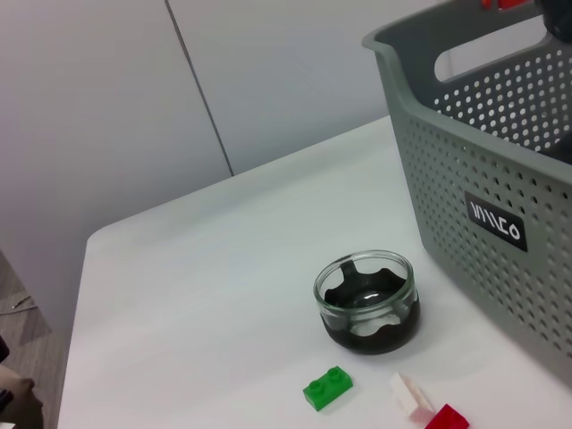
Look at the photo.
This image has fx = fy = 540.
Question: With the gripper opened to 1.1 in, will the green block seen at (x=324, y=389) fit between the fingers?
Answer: Yes.

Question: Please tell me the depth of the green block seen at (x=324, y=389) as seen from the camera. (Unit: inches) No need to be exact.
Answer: Around 15 in.

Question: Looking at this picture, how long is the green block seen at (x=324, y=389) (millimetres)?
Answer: Around 32 mm.

